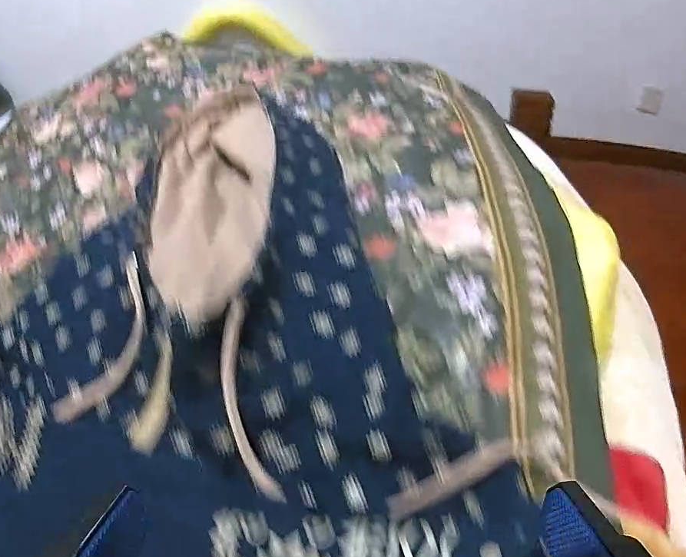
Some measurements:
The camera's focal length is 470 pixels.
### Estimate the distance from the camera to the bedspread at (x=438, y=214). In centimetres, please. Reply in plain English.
Its depth is about 35.6 centimetres.

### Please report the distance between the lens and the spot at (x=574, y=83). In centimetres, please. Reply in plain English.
Maybe 126.0 centimetres.

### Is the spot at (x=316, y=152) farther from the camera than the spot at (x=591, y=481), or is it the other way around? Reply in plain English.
The spot at (x=316, y=152) is the more distant one.

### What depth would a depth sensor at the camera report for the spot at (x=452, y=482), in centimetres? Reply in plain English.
I'd say 19.8 centimetres.

